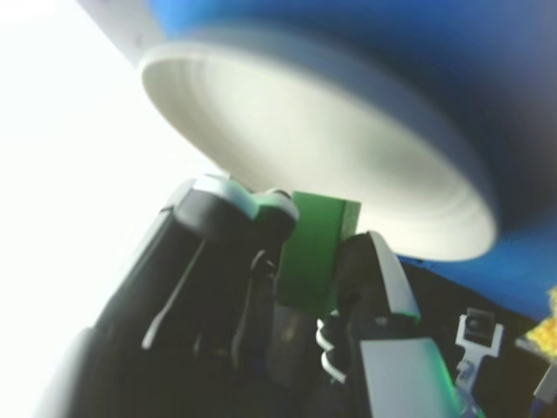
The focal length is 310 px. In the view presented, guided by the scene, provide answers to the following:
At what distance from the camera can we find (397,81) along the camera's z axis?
9.9cm

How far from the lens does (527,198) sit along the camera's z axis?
128 mm
